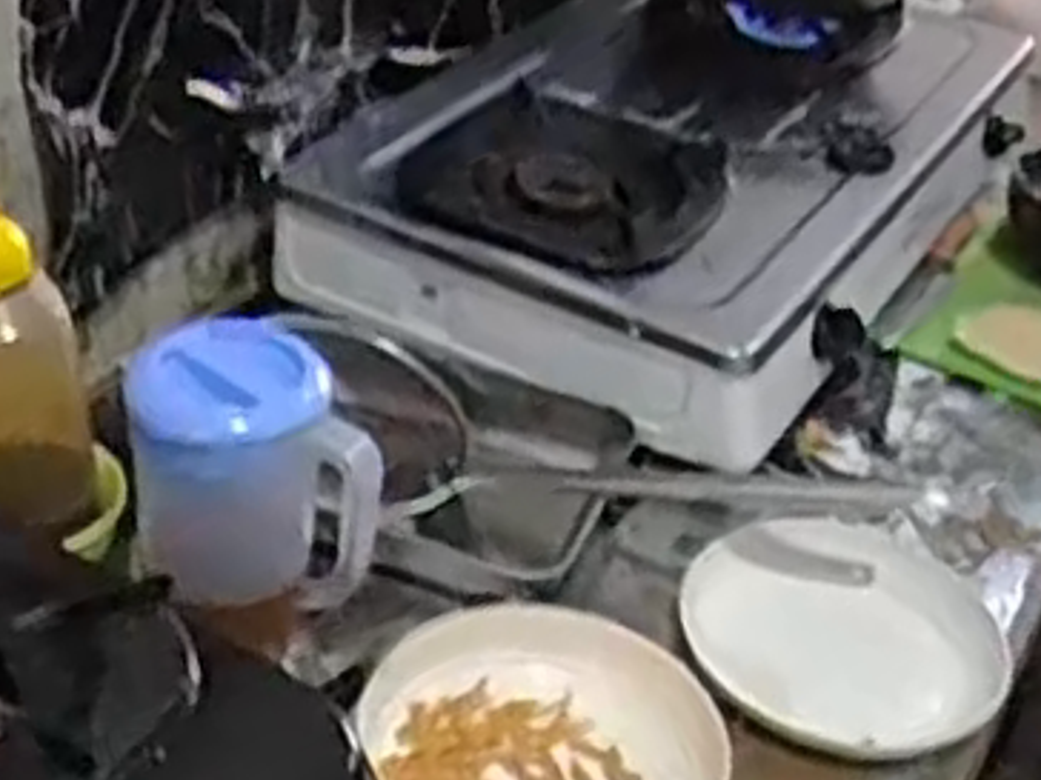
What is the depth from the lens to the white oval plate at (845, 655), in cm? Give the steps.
Edge pixels: (683, 639), (1006, 641)
Physical span across the view ≈ 19.6 cm
Apparent span = √((1006 − 683)² + (641 − 639)²) = 323 px
Focal length ≈ 1670 px
Depth = focal length × physical span ÷ apparent span = 1670 × 19.6 ÷ 323 = 101.3 cm
